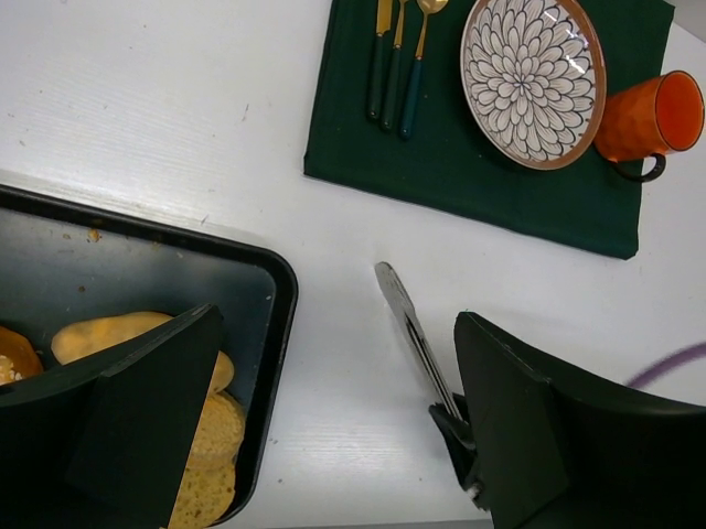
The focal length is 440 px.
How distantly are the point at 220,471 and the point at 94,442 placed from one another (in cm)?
31.9

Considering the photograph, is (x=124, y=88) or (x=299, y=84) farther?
(x=299, y=84)

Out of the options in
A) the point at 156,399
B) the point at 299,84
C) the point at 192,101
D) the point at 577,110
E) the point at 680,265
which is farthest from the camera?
the point at 680,265

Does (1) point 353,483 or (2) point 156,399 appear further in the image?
(1) point 353,483

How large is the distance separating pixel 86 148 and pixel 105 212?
0.187 feet

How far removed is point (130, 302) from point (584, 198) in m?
0.514

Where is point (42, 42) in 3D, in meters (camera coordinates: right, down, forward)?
(-0.234, -0.170, 0.323)

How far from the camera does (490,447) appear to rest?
4.42 inches

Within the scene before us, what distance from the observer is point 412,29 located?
43.5cm

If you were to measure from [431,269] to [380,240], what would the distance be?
0.068 m

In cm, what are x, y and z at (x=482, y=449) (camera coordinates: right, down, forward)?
(3.6, 5.0, 11.9)

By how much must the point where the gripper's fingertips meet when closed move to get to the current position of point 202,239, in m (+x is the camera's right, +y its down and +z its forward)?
(-0.117, -0.040, 0.205)

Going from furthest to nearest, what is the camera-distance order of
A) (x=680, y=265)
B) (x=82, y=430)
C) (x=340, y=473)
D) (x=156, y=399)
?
(x=680, y=265) → (x=340, y=473) → (x=156, y=399) → (x=82, y=430)

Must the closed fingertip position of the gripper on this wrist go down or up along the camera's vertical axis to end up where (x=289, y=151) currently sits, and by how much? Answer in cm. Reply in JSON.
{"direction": "up", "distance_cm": 12.4}

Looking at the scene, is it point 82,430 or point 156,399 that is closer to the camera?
point 82,430

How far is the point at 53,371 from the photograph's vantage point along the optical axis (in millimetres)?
84

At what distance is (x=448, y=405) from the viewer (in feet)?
1.423

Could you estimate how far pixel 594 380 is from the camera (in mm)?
86

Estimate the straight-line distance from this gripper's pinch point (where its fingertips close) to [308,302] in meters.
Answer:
0.264

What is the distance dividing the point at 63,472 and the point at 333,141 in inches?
14.60

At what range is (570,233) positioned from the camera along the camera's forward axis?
0.524 metres

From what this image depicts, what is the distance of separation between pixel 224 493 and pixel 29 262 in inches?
9.31

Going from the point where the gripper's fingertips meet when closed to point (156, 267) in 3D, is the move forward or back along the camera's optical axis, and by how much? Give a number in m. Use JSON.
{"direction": "forward", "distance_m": 0.209}

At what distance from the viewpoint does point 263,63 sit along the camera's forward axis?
0.386m

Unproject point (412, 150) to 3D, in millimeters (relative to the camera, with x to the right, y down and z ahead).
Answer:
(60, -120, 440)

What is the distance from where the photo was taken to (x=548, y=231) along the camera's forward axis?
1.678 feet

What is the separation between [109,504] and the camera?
0.083 metres
